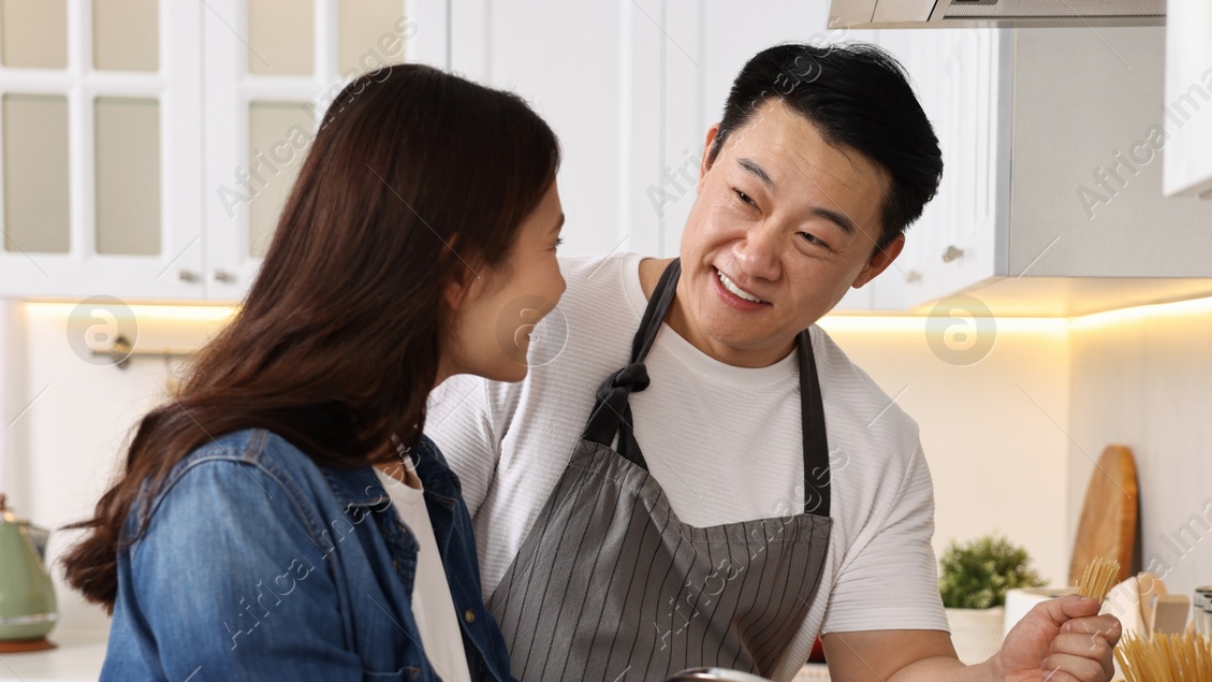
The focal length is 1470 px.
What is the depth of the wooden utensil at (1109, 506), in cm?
236.9
